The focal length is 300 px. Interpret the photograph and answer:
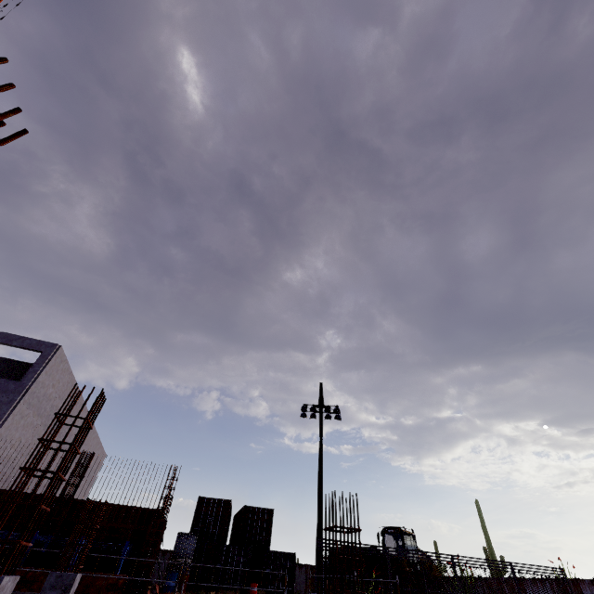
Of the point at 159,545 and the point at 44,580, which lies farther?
the point at 159,545

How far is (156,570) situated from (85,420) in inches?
1118

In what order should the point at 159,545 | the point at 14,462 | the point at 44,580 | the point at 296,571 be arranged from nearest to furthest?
the point at 44,580
the point at 159,545
the point at 14,462
the point at 296,571

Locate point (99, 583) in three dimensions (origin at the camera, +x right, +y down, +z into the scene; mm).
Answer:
(-7792, 11313, 11734)

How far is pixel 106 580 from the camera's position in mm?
11859

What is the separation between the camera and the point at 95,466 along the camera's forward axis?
36.4 metres

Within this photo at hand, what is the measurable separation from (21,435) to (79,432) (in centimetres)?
2104

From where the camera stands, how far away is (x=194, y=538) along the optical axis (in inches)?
727

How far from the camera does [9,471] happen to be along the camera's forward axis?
18812 mm

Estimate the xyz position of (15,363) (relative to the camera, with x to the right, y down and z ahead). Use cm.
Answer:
(-2122, 500, 2238)

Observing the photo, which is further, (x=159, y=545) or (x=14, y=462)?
(x=14, y=462)

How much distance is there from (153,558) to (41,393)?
12.8 m

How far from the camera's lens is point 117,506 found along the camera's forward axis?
16.2 metres

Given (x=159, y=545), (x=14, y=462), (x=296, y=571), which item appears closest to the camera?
(x=159, y=545)

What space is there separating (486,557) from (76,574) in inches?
1659

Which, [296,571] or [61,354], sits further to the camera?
[296,571]

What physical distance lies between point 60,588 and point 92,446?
109 feet

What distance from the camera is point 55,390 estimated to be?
70.6ft

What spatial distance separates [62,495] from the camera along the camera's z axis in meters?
15.6

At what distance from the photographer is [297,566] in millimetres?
26875

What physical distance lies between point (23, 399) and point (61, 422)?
18873mm

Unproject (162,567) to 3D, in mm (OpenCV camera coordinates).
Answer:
(-10837, 21862, 24000)

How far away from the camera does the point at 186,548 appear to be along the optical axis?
1806 centimetres
